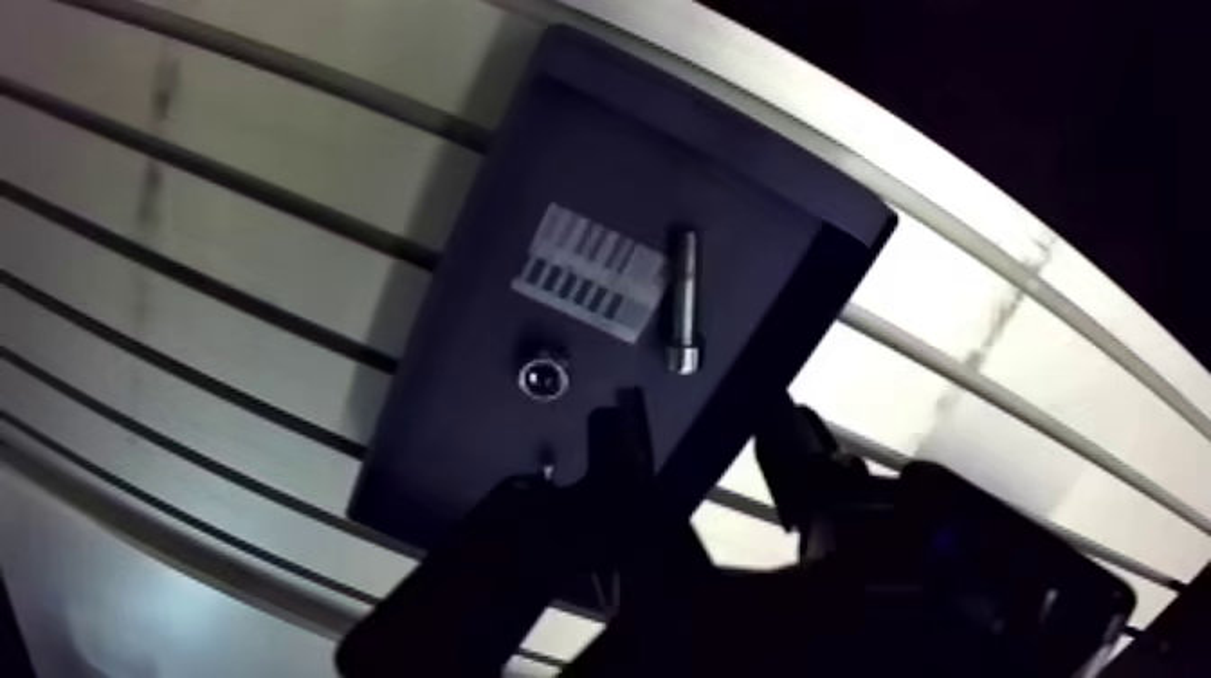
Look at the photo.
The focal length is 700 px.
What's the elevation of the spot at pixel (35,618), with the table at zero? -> ~1.5 centimeters
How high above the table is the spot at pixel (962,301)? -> ~0.0 centimeters
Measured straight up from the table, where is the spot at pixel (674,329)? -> ~1.7 centimeters
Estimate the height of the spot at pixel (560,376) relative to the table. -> ~1.5 centimeters
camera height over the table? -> ~23.2 centimeters
